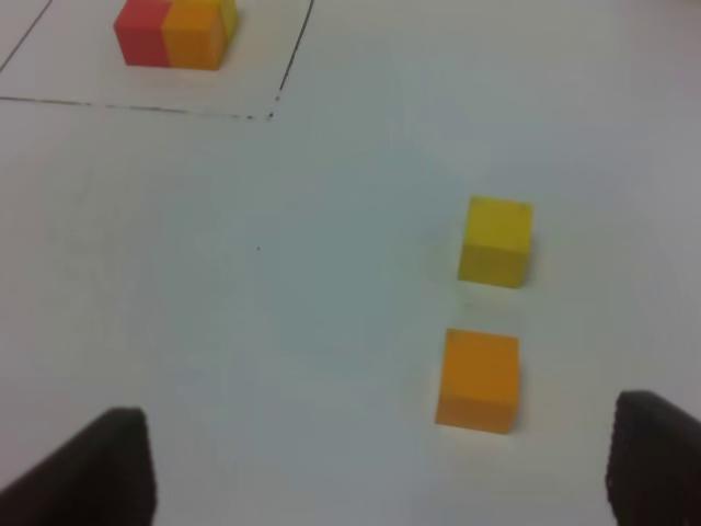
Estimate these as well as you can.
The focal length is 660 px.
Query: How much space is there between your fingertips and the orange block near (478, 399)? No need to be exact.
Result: 238 mm.
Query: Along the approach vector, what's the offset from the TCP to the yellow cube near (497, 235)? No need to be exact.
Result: It's 288 mm.
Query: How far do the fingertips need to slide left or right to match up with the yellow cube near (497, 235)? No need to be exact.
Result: 90 mm to the right, approximately.
